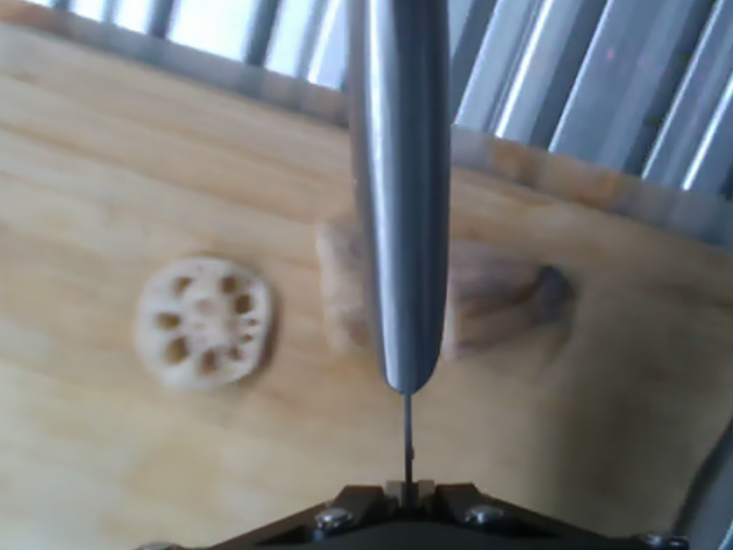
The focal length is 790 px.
(1) Where along the depth axis is the point at (458, 285), counting from the camera (centimetres)?
Solution: about 31.0 cm
(2) Compute the depth of the point at (215, 386) in camera coordinates. In centimetres, please.
Solution: about 33.1 cm
(3) Distance of the point at (138, 495) from the lens (centimetres)?
Solution: about 36.4 cm
